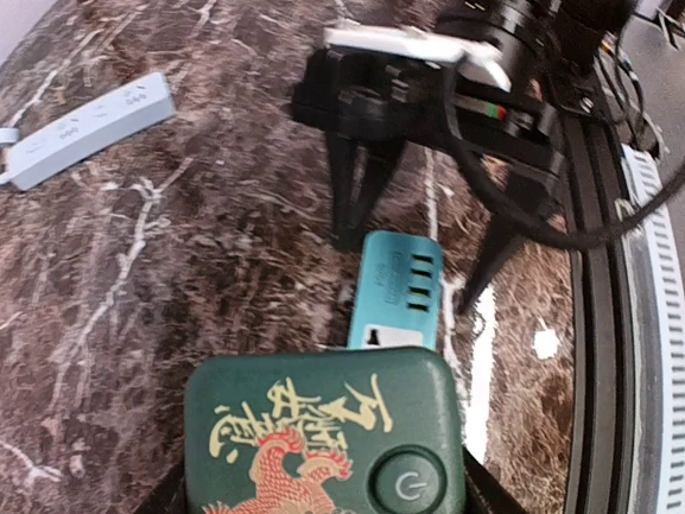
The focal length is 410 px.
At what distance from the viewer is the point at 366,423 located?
0.073 m

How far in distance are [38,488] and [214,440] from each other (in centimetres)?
26.7

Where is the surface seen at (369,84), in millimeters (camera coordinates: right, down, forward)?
(8, -49, 109)

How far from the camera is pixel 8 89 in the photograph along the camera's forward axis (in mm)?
367

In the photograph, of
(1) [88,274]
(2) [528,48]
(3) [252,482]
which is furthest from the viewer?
(1) [88,274]

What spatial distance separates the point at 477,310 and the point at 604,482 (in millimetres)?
160

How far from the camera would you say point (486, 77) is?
14.8 centimetres

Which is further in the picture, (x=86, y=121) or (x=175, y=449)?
(x=86, y=121)

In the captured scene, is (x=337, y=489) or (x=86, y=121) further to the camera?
(x=86, y=121)

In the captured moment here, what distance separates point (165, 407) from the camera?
235 mm

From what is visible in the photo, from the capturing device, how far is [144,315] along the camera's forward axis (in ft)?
0.851

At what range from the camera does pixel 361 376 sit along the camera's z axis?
7.6 cm

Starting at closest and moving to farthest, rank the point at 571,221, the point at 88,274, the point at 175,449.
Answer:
the point at 175,449
the point at 88,274
the point at 571,221

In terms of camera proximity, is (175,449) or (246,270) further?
(246,270)

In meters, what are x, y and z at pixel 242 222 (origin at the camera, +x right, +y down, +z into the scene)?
(-0.073, -0.025, 0.290)

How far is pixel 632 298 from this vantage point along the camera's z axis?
0.268 m

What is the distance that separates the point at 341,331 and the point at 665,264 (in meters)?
0.288

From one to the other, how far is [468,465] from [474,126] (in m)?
0.129

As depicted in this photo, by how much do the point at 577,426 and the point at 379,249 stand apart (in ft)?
0.609

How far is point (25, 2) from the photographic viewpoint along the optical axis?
16.78 inches

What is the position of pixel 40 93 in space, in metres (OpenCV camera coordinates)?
(-0.351, -0.193, 0.359)

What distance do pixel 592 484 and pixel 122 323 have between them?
0.349 metres

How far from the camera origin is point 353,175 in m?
0.209
